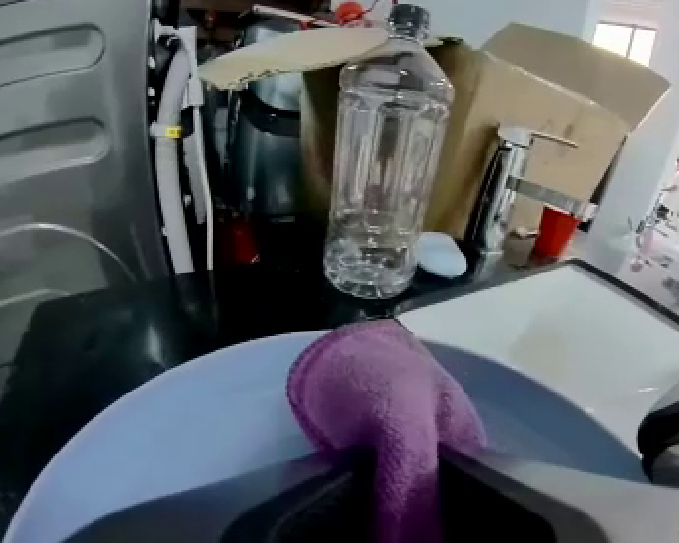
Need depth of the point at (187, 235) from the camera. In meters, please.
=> approximately 0.379 meters
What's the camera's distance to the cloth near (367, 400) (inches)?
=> approximately 3.6 inches
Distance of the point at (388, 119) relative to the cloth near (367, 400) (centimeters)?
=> approximately 17.1 centimeters
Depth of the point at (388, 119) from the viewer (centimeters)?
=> approximately 18.4 centimeters
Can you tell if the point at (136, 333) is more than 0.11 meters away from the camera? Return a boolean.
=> true
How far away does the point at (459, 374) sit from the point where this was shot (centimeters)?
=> approximately 14.3 centimeters
